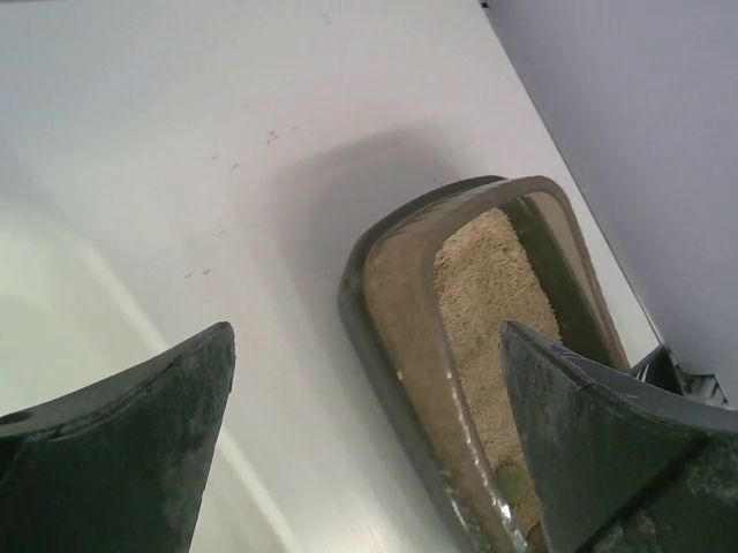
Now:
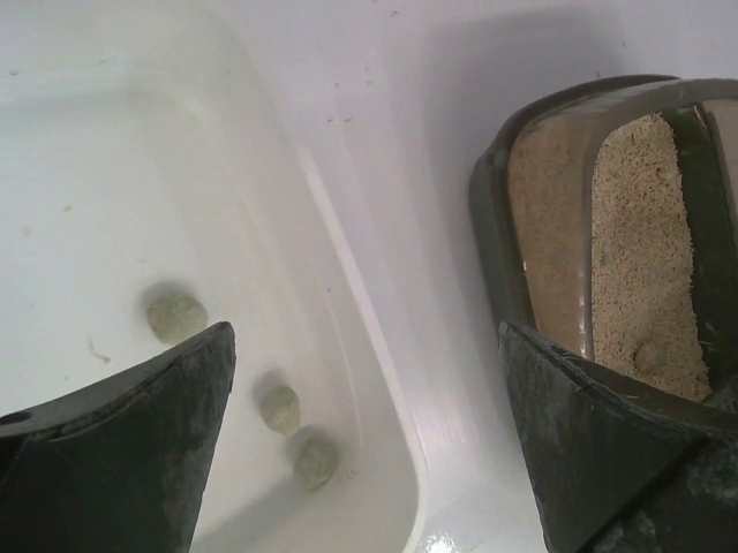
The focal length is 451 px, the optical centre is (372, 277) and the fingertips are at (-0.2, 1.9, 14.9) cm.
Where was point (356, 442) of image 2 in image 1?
out of view
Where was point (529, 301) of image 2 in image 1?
[412, 408]
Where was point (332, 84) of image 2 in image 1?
[184, 242]
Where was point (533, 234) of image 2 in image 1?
[400, 342]
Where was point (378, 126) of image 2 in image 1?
[238, 269]
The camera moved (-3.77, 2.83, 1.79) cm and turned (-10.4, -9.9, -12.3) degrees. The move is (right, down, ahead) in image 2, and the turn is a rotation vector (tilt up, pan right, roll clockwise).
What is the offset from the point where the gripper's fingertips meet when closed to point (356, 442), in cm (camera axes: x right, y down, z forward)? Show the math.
Match in image 1: out of view, so can't triangulate
Depth by eye ≈ 31.3 cm
Right of the camera = (x - centre x) × depth / focal length = (356 - 372) × 31.3 / 451 = -1.1 cm
Down from the camera = (y - centre y) × depth / focal length = (442 - 277) × 31.3 / 451 = 11.5 cm
From the fingertips = (right, down, depth) - fingertips = (-1.1, 11.5, 31.3) - (-0.2, 1.9, 14.9) = (-0.9, 9.6, 16.4) cm
Is that point where the fingertips would close? no
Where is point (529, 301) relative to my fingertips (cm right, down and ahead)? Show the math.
Match in image 1: (412, 408)
Lens distortion: small
Corrected for the turn = (412, 408) rotated by (10.4, 9.9, 12.3) degrees = (469, 339)
Shift in x = 469 - 529 = -60 px
Pixels from centre = 469 - 372 = 97 px
Depth = (focal length × move right - pixels from centre × move ahead) / shift = (451 × (-3.77) - 97 × 1.79) / (-60) = (-1700.27 - 173.63) / (-60) = -1873.9 / (-60) = 31.2 cm
Right of the camera = (x - centre x) × depth / focal length = (529 - 372) × 31.2 / 451 = 10.9 cm
Down from the camera = (y - centre y) × depth / focal length = (301 - 277) × 31.2 / 451 = 1.7 cm
From the fingertips = (right, down, depth) - fingertips = (10.9, 1.7, 31.2) - (-0.2, 1.9, 14.9) = (11.1, -0.2, 16.3) cm
Is that point where the fingertips would close? no
